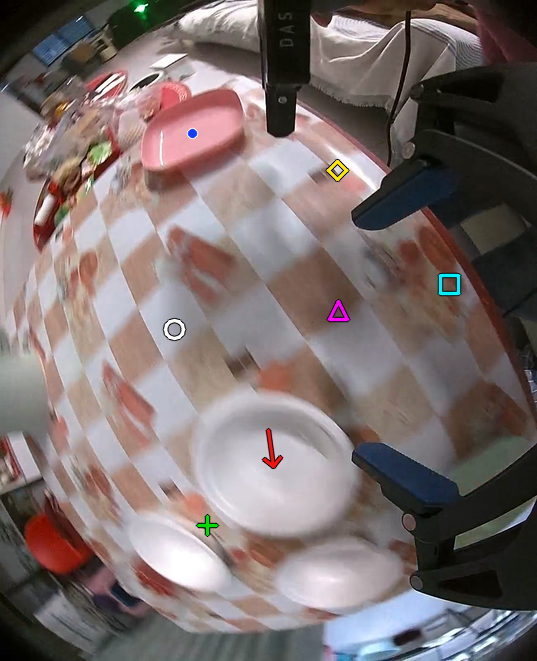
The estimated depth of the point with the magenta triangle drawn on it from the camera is 227 millimetres.
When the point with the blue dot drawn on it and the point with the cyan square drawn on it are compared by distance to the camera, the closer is the point with the cyan square drawn on it.
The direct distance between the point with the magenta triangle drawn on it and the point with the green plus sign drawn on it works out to 291 millimetres.
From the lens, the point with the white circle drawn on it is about 252 millimetres away.
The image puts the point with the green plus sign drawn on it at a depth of 238 millimetres.
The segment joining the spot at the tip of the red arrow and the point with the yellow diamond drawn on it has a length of 317 millimetres.
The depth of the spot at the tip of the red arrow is 227 millimetres.
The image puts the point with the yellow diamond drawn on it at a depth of 234 millimetres.
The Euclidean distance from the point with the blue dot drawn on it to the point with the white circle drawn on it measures 282 millimetres.
